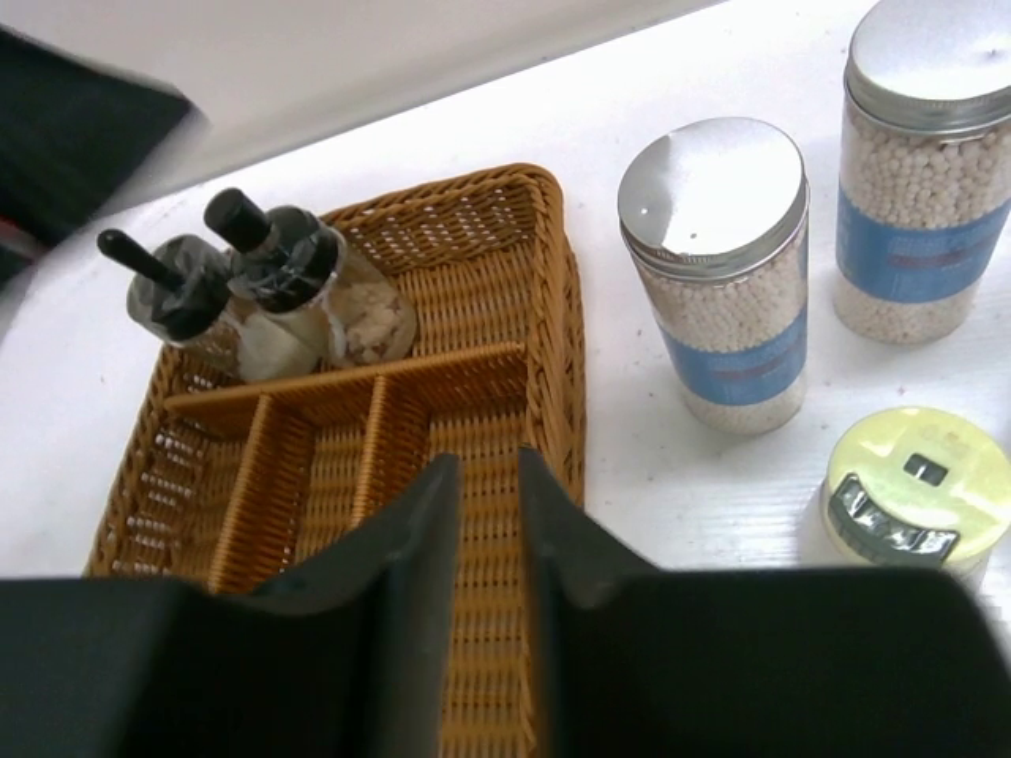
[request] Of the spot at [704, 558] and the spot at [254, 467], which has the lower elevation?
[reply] the spot at [704, 558]
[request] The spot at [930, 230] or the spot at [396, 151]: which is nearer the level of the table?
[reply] the spot at [396, 151]
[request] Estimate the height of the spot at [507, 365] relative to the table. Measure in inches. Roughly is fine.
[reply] 2 in
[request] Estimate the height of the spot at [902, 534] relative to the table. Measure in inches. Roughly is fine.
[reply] 4 in
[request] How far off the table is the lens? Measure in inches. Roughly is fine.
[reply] 12 in
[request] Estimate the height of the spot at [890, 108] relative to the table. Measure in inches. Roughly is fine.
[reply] 6 in
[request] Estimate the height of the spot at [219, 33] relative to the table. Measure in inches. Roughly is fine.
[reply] 4 in
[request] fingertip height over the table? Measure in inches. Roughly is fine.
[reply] 7 in
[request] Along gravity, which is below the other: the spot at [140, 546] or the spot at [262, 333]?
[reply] the spot at [140, 546]
